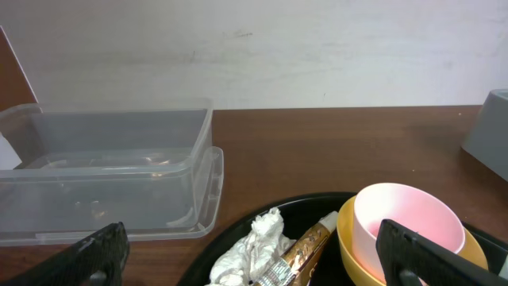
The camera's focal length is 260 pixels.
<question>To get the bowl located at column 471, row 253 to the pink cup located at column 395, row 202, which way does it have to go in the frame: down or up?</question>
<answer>up</answer>
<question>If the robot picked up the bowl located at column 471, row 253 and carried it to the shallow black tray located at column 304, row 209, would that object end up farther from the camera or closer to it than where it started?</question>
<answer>farther</answer>
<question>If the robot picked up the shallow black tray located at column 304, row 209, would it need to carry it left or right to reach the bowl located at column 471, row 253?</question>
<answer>right</answer>
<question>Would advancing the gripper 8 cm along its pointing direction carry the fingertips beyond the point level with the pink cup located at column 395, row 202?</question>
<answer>no</answer>
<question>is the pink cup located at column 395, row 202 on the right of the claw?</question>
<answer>yes</answer>
